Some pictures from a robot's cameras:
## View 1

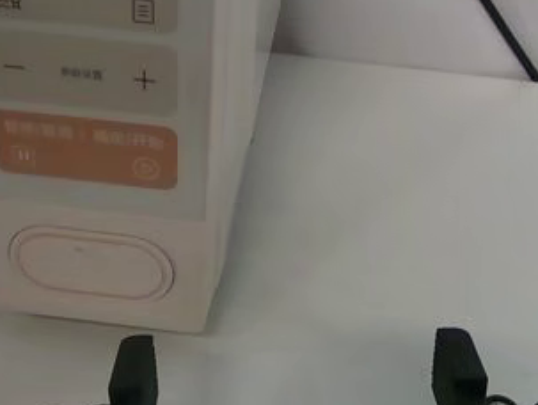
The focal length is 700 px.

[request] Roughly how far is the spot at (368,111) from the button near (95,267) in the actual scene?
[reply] roughly 9.7 inches
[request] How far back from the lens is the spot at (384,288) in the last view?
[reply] I'd say 12.3 inches.
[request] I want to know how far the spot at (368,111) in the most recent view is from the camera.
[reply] 17.4 inches, roughly.
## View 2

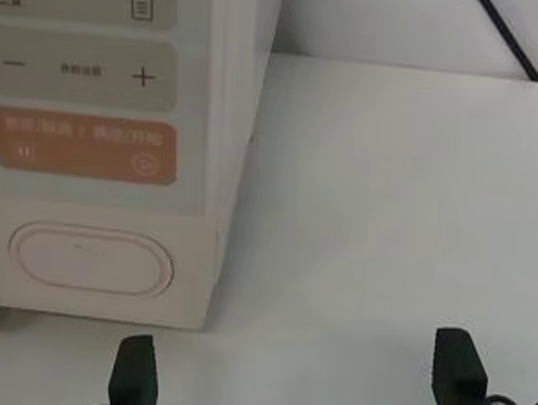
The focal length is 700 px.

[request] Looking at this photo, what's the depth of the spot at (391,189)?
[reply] I'd say 14.7 inches.
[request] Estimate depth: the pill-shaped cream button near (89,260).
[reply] Around 9.6 inches.
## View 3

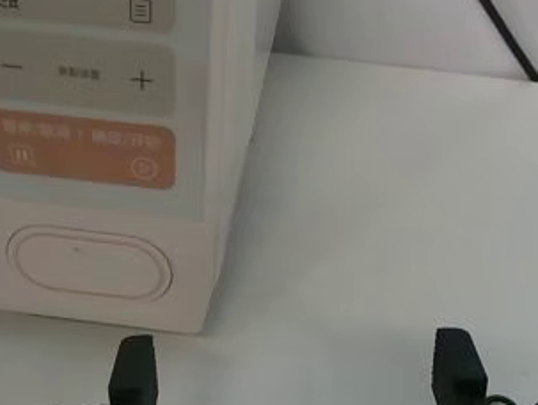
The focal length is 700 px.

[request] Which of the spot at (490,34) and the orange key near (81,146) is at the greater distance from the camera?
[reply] The spot at (490,34), it's more distant.
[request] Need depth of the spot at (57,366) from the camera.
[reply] Roughly 10.3 inches.
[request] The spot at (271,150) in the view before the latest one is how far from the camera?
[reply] The camera is 15.6 inches from the spot at (271,150) in the view before the latest one.
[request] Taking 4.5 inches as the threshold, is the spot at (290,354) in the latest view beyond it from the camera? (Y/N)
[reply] Y
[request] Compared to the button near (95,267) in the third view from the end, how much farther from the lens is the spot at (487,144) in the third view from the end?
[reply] Depth difference is 6.9 inches.
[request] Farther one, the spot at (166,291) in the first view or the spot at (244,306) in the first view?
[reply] My answer is the spot at (244,306) in the first view.
